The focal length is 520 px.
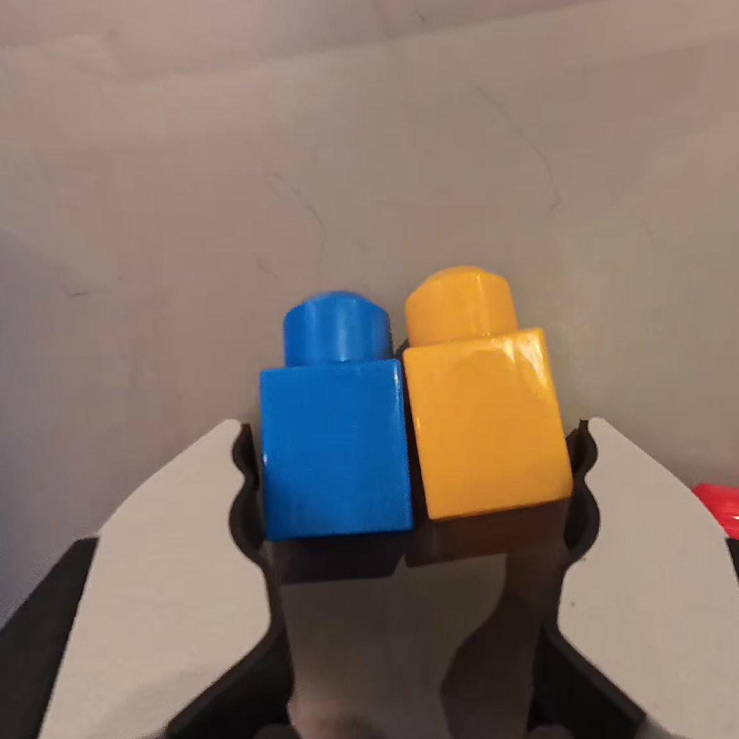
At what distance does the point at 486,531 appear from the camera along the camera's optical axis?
0.131 meters

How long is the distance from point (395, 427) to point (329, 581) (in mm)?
50

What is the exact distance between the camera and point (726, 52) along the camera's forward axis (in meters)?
0.169

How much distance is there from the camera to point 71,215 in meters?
0.176

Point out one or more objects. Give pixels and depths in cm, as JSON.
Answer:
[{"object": "yellow block", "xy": [485, 421], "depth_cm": 11.2}, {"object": "blue block", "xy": [337, 455], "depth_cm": 11.2}]

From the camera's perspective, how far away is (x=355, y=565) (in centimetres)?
13.3

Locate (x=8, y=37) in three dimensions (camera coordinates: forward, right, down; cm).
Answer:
(19.9, -11.0, -10.0)

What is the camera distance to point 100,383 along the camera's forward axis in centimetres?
15.8

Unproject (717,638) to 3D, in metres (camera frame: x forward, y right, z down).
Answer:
(0.060, 0.047, 0.036)

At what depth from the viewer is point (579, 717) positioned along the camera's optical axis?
0.060 meters

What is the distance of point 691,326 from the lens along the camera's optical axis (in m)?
0.143

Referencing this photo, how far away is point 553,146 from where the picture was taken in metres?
0.166
